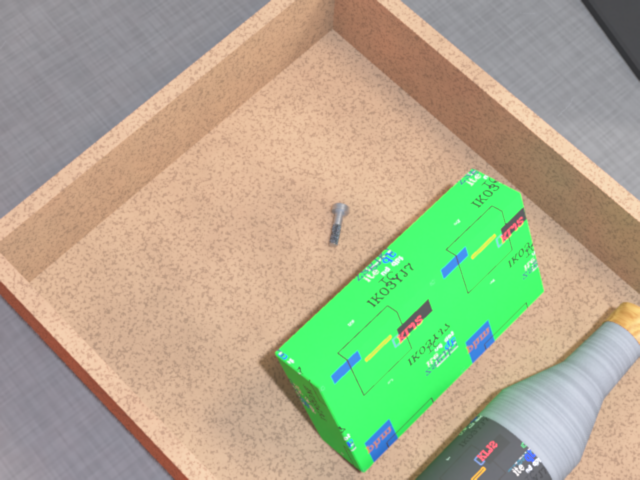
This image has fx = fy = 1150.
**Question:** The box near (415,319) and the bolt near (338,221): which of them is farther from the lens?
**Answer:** The bolt

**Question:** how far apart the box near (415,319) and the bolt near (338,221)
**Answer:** 12.4 cm

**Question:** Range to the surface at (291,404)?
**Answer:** 70.0 cm

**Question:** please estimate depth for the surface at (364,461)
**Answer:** 66.4 cm

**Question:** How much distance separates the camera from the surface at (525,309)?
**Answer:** 71.1 cm

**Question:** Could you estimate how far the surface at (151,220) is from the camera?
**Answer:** 74.5 cm

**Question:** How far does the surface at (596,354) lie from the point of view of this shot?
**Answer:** 67.1 cm

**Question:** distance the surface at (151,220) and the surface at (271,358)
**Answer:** 12.2 cm

